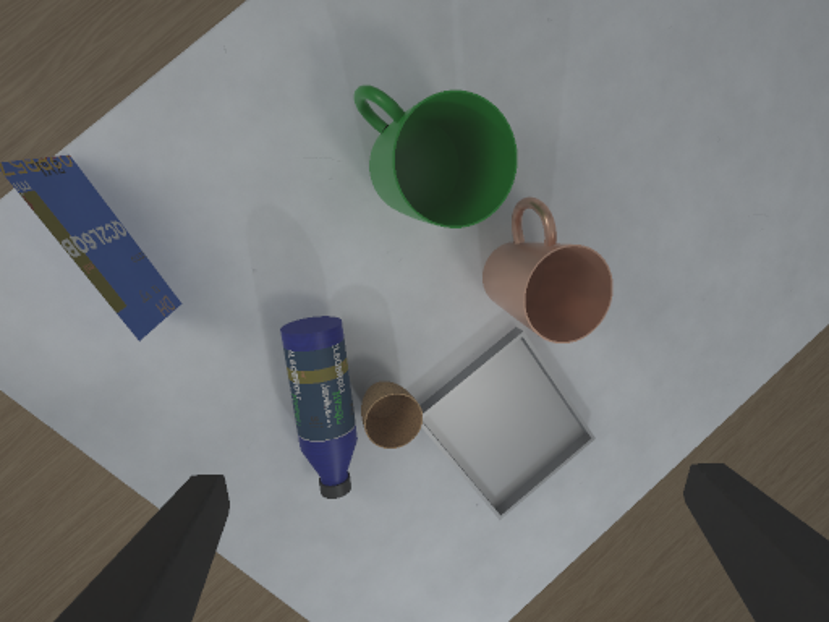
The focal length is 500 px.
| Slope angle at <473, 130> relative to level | 88° |
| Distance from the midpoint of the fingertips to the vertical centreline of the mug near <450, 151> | 122 mm |
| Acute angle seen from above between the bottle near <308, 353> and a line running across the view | 85° |
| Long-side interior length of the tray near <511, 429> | 158 mm |
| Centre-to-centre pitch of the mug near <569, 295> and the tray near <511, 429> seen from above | 164 mm |
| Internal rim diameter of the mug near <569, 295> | 81 mm |
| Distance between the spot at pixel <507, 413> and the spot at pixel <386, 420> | 136 mm |
